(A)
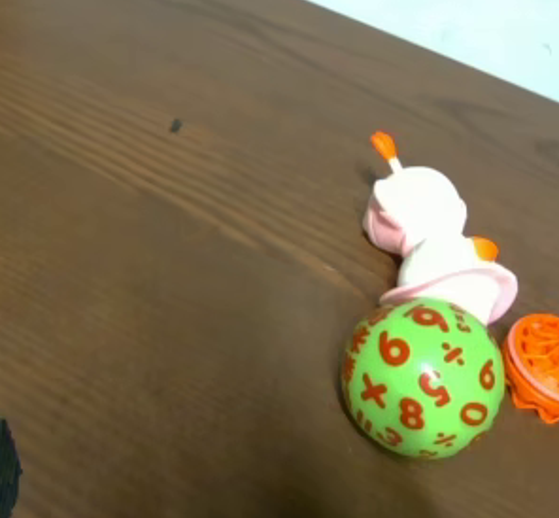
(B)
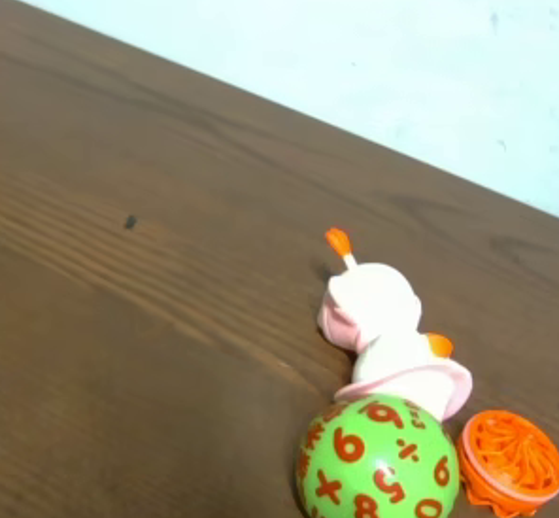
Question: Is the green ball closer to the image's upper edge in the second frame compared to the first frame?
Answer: No

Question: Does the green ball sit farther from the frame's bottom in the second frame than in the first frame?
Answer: No

